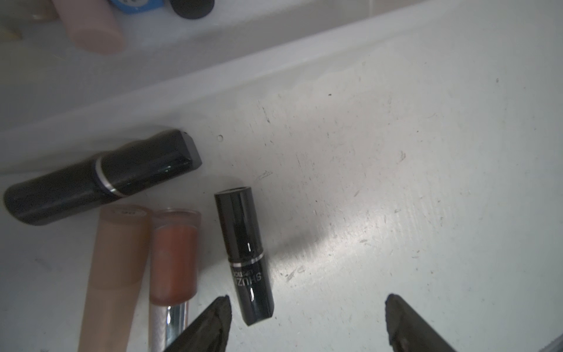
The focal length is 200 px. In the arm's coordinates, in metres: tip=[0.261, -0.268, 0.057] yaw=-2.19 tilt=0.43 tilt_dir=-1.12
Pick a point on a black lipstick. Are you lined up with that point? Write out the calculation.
Black lipstick: at (233, 201)
Going straight down, the gripper lands at: (285, 259)
Gap right in the picture ≈ -0.031 m
Gap up in the picture ≈ 0.043 m
Picture right, in the arm's axes = (cos(yaw), sin(yaw)) = (cos(-2.19), sin(-2.19)) = (-0.580, -0.814)
Picture up, in the arm's axes = (-sin(yaw), cos(yaw)) = (0.814, -0.580)
Move = gap right * picture right + gap up * picture up = -0.031 * (-0.580, -0.814) + 0.043 * (0.814, -0.580) = (0.053, 0.000) m
New position = tip + move = (0.261, -0.268) + (0.053, 0.000) = (0.314, -0.268) m
Length of the move = sqrt(0.053^2 + 0.000^2) = 0.053 m
Lined up (within 0.02 m)? 0.053 >= 0.02, so no
